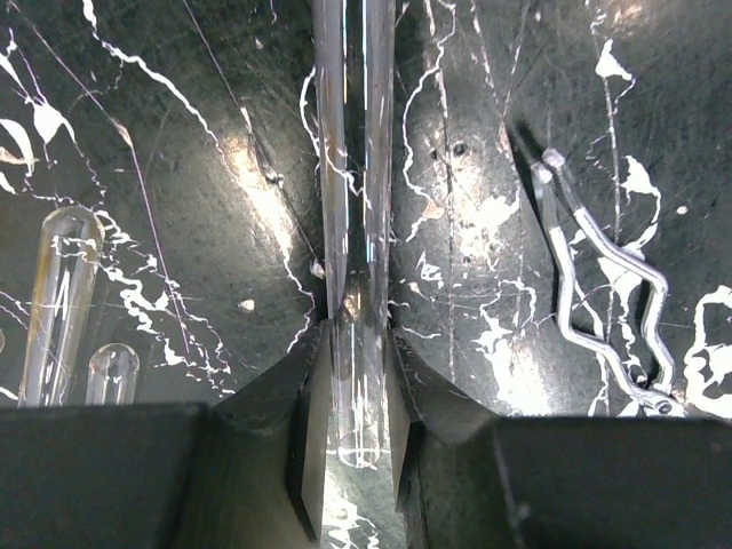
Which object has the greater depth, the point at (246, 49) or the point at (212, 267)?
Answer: I'd go with the point at (212, 267).
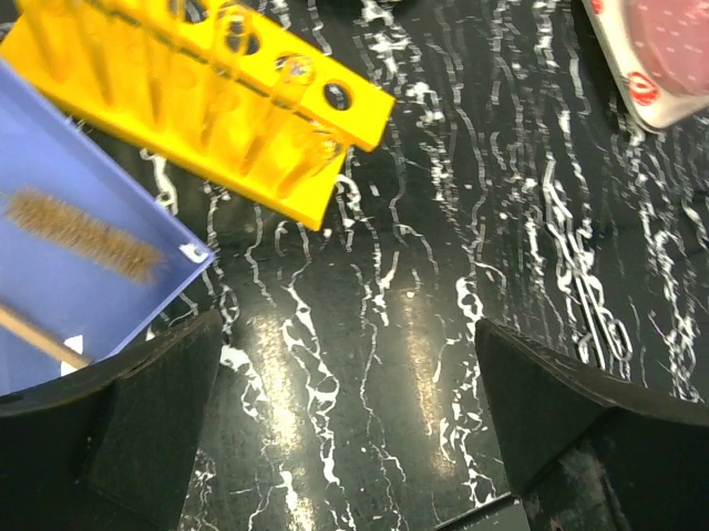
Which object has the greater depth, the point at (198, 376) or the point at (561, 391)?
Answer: I'd go with the point at (198, 376).
